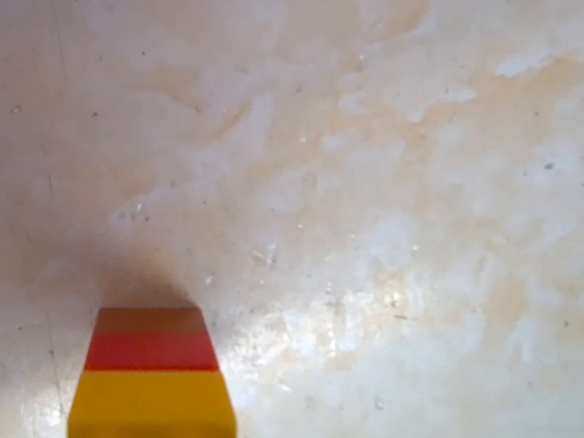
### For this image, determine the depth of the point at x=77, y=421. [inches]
3.4 inches

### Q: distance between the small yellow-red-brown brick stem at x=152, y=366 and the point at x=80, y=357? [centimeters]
4.5 centimeters

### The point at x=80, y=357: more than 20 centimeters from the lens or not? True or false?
false

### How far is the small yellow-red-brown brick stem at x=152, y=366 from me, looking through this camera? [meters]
0.107 meters

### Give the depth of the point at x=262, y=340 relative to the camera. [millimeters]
154 millimeters

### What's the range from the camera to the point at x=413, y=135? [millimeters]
159 millimeters

